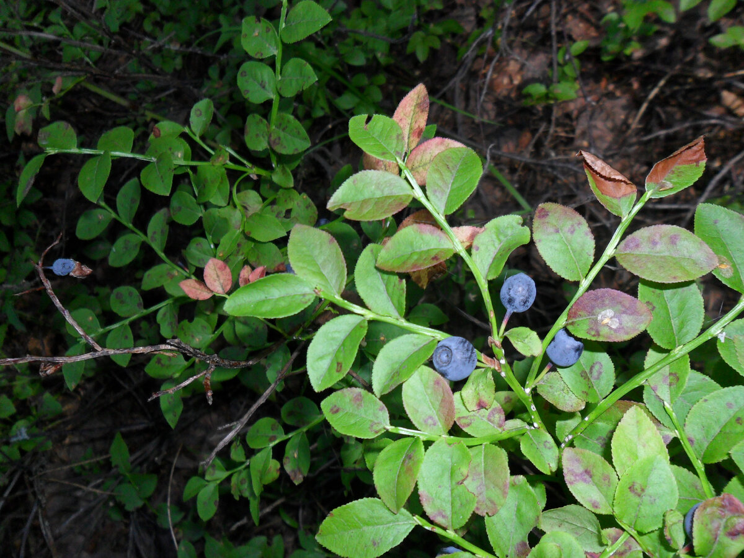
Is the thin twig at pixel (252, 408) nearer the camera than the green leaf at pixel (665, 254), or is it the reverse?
The closer one is the green leaf.
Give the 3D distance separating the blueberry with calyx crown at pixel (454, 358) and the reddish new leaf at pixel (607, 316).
Just about 1.1 inches.
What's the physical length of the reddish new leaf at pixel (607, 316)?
It measures roughly 0.6 inches.
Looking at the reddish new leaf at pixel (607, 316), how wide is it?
Best guess: 0.4 inches.
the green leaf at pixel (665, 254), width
About 0.4 inches, judging by the image.
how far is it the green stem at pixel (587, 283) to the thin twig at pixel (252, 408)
Just about 3.1 inches.
